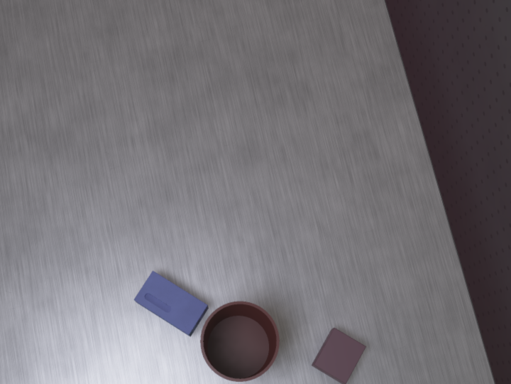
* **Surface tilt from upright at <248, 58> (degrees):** 90
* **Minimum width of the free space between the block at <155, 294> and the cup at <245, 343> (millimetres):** 15
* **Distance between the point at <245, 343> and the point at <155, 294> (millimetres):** 131
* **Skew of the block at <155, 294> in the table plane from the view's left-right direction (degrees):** 32
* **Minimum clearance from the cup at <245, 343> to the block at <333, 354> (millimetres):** 53
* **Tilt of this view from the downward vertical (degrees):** 14
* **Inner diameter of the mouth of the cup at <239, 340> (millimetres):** 81
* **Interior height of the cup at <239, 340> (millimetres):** 130
